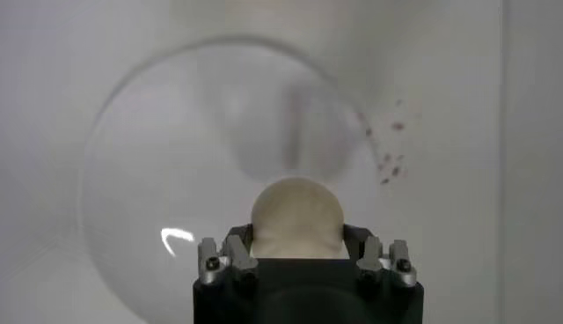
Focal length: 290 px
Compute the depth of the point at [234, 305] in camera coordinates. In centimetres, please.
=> Roughly 13.1 cm.
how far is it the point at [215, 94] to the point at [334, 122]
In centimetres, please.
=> Roughly 14.1 cm.
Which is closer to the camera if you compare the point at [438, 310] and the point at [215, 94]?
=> The point at [215, 94].
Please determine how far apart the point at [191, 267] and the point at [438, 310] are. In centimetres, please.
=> Roughly 32.3 cm.
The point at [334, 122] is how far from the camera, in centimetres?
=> Roughly 34.4 cm.
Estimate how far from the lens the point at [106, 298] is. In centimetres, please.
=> Roughly 31.6 cm.
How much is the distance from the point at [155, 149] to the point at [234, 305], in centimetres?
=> Roughly 23.6 cm.
